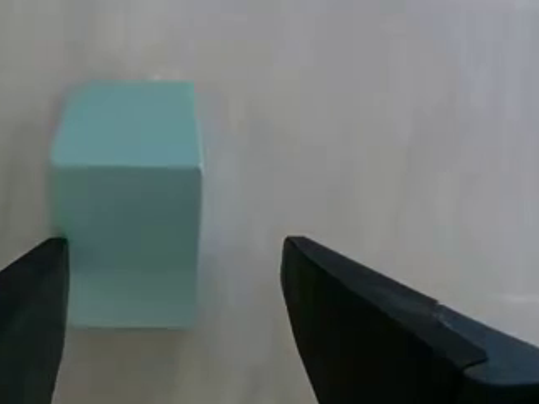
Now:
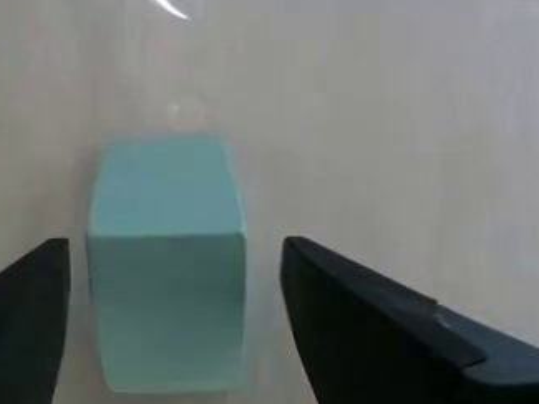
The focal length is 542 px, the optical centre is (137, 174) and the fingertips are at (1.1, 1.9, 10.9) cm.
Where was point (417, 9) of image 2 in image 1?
out of view
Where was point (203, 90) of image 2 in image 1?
[176, 45]
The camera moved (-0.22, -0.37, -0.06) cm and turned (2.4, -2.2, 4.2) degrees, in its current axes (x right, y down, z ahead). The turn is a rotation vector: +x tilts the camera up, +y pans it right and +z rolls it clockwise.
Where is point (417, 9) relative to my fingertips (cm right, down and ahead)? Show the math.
Same point in image 1: out of view, so can't triangulate
Estimated depth ≈ 13.7 cm
Right of the camera = (x − centre x) × depth ÷ focal length = (417 − 137) × 13.7 ÷ 542 = 7.1 cm
Down from the camera = (y − centre y) × depth ÷ focal length = (9 − 174) × 13.7 ÷ 542 = -4.2 cm
Offset = (right, down, depth) − fingertips = (7.1, -4.2, 13.7) − (1.1, 1.9, 10.9) = (6.0, -6.1, 2.8) cm
Between the fingers? no
